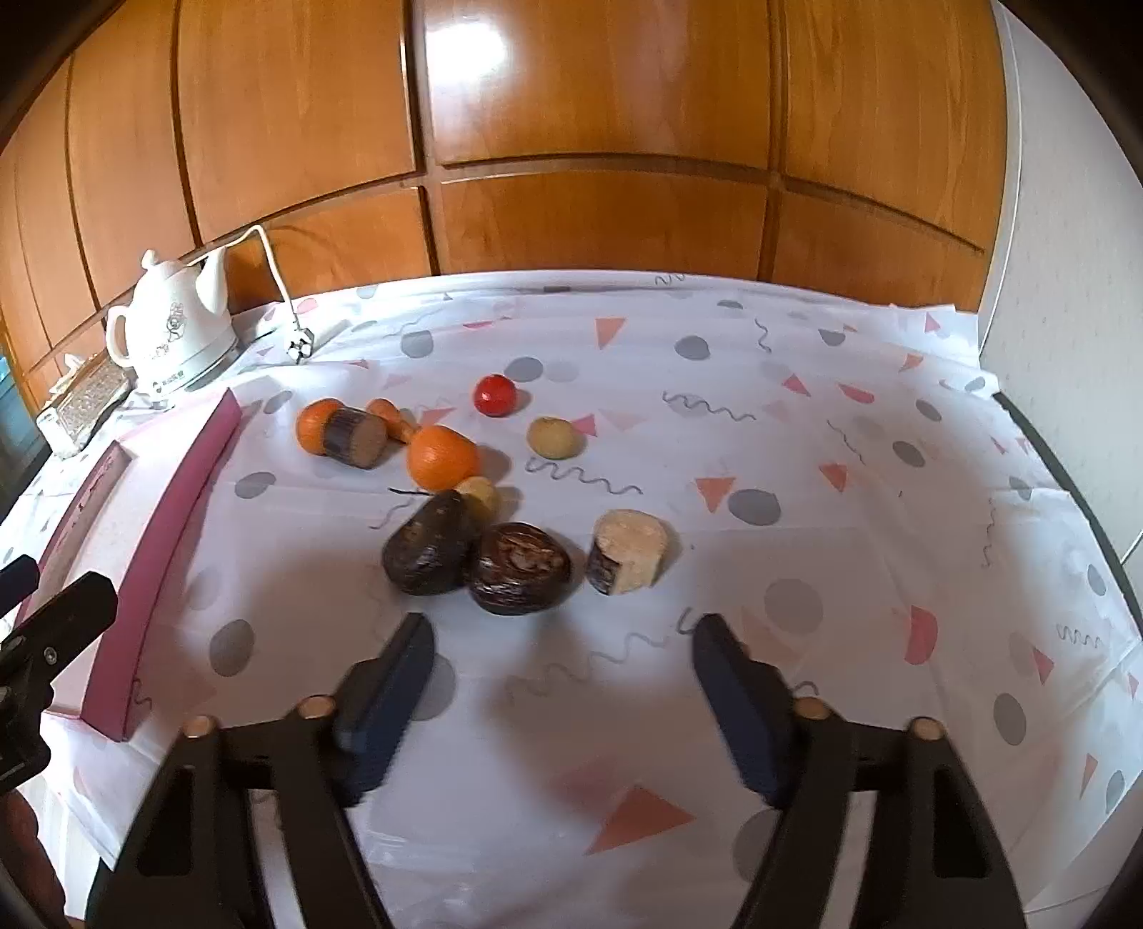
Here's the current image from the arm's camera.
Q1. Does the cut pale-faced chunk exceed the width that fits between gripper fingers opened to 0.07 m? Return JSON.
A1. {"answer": false}

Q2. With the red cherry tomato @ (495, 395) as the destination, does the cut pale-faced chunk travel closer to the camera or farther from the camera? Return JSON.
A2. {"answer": "farther"}

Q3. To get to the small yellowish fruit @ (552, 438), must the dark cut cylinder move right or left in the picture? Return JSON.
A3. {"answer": "right"}

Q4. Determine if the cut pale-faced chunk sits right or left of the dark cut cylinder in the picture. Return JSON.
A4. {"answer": "right"}

